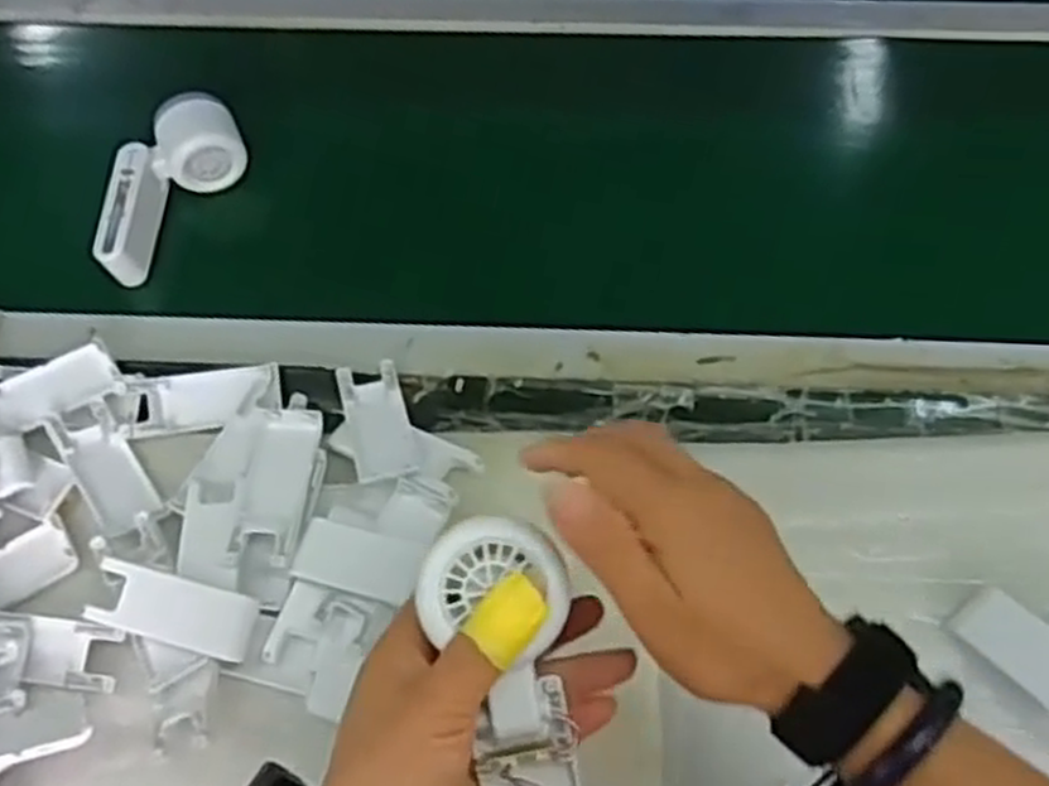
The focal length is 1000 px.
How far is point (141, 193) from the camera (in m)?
0.73
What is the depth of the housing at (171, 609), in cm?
59.7
